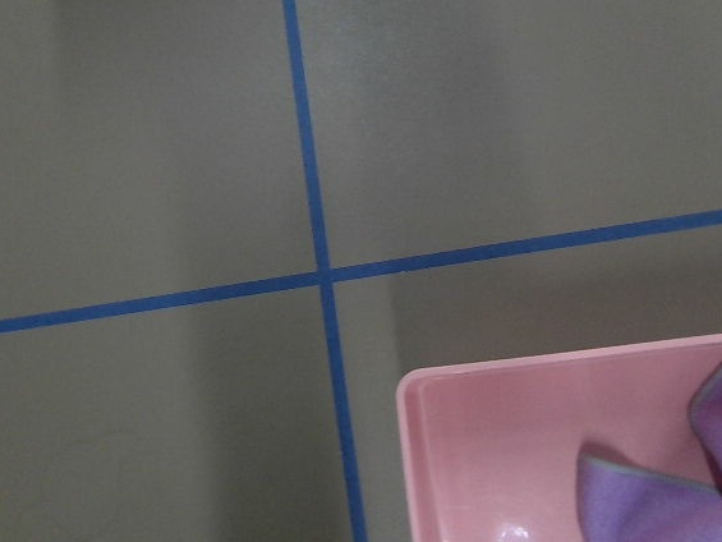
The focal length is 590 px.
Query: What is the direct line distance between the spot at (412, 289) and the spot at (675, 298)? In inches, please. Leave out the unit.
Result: 7.1
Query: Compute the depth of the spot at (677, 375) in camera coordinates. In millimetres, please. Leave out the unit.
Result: 400
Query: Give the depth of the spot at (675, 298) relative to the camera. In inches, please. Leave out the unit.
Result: 16.1
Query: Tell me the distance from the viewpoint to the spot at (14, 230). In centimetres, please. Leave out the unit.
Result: 46.6
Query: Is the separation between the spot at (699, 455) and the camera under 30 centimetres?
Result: No
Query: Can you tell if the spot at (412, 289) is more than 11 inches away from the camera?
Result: Yes
